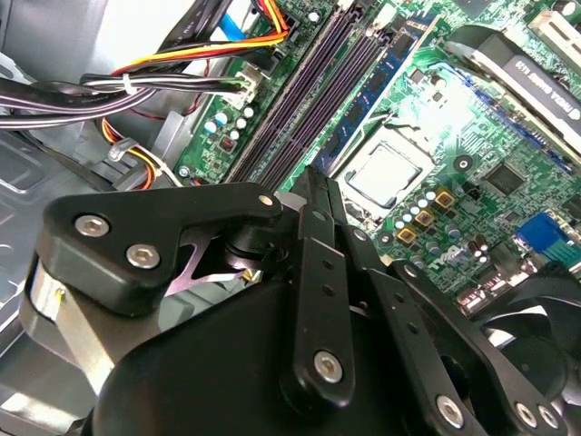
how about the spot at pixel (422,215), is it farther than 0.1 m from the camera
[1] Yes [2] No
[1]
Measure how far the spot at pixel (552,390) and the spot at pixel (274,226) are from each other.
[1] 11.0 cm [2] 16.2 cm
[2]
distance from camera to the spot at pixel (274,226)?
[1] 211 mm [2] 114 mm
[2]
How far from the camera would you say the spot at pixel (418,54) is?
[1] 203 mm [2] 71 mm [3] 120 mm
[1]
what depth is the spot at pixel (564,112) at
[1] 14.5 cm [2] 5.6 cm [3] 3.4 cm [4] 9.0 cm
[1]
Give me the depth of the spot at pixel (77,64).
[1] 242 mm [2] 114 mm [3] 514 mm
[1]
